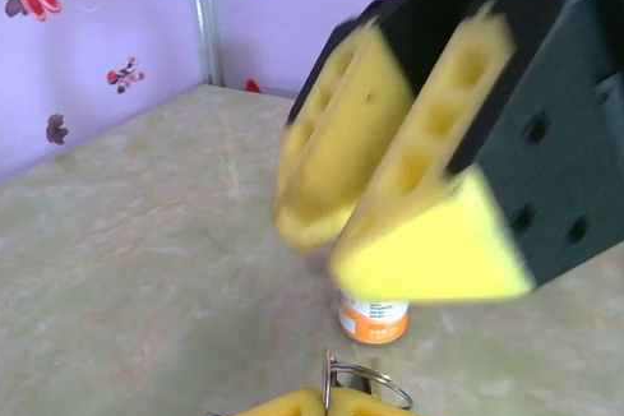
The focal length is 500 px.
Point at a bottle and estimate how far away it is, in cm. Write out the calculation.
Location: (369, 322)
Edges: (338, 316), (405, 325)
Size in pixels = √((405 − 338)² + (325 − 316)²) = 68 px
Actual size ≈ 4.9 cm
Distance = focal length × actual size ÷ size in pixels = 500 × 4.9 ÷ 68 = 36.0 cm
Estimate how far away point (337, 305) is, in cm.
40.9
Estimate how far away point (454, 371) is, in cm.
35.0
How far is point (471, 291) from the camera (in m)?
0.105
